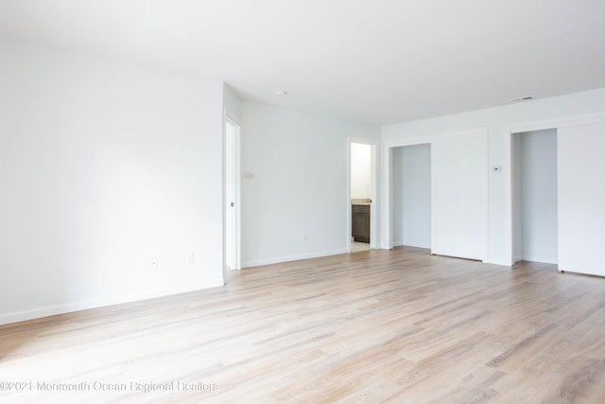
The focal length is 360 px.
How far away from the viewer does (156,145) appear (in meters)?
4.04

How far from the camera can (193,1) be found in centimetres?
265

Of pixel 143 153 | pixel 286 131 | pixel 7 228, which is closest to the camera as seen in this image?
pixel 7 228

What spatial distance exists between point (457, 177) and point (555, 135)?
1.62 m

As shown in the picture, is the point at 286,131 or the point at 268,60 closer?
the point at 268,60

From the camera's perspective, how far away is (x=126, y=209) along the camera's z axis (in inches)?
151

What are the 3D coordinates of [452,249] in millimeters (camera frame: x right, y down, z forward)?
(2779, 877, 6602)

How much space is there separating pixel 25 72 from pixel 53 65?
25cm

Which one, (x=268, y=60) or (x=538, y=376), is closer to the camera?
(x=538, y=376)

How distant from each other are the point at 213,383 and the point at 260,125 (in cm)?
431

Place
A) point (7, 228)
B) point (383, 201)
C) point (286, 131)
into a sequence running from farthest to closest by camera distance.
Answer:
point (383, 201) > point (286, 131) > point (7, 228)

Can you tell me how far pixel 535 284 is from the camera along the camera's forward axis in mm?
4559

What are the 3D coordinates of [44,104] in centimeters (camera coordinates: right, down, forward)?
(-246, -93, 340)

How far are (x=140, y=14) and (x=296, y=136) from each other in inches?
142

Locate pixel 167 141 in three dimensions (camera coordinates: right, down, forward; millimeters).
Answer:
(-1557, -699, 4113)

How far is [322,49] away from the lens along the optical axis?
3.54 meters

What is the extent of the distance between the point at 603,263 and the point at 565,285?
3.13 feet

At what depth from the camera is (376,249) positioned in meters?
7.52

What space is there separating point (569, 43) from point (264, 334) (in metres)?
3.90

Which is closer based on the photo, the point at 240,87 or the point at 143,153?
the point at 143,153

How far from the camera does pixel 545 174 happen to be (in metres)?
5.99

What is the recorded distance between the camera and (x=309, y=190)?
6.42 m

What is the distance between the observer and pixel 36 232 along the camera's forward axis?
335 centimetres
